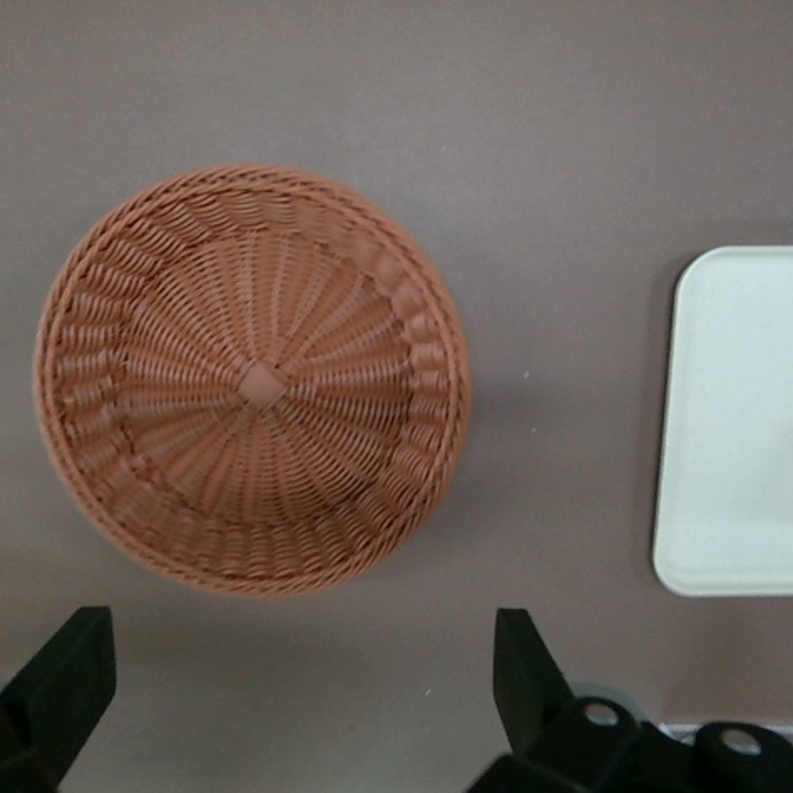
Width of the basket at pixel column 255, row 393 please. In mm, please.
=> 291 millimeters
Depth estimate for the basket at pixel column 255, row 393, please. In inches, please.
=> 18.8 inches
